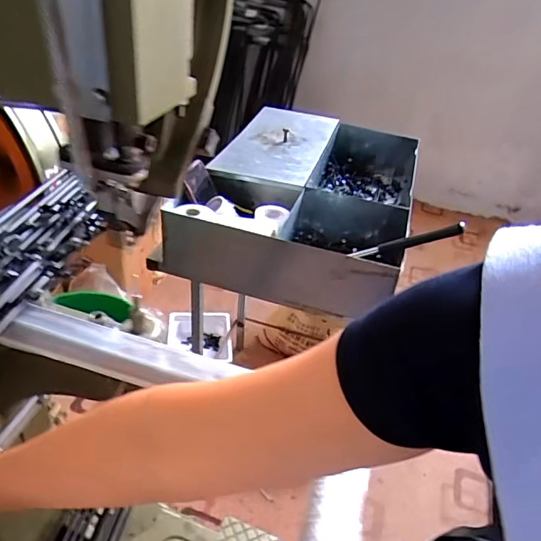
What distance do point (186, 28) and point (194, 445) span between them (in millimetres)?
295

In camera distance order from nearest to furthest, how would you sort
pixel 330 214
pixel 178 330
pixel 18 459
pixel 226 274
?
1. pixel 18 459
2. pixel 226 274
3. pixel 330 214
4. pixel 178 330

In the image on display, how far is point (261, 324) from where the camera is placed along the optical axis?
1803 millimetres

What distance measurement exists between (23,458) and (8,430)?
391 millimetres

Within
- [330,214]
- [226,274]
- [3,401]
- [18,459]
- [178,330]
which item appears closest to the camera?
[18,459]

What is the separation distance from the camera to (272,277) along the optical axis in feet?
2.644

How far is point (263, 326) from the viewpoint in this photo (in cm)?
180.1

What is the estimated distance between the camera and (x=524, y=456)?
0.190m

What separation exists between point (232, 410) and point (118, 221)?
20.4cm

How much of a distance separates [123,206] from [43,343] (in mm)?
178

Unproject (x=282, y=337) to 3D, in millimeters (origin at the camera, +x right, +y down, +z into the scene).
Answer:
(44, 252, 1778)

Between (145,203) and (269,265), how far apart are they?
1.208ft

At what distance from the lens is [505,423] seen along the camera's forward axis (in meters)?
0.194

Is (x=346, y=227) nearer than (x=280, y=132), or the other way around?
(x=346, y=227)

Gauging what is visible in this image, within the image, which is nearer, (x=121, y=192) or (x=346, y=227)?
(x=121, y=192)

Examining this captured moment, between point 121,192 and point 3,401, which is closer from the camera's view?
point 121,192

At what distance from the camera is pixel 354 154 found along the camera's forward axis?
1.263m

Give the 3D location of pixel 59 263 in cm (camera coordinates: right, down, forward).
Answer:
(-23.2, -0.7, 51.7)

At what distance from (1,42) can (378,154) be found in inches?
42.57

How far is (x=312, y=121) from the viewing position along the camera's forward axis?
1189 mm

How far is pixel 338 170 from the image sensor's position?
1.189 meters

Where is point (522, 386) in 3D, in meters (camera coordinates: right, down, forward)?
(0.102, 0.047, 0.190)

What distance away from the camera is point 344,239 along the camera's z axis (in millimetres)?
976
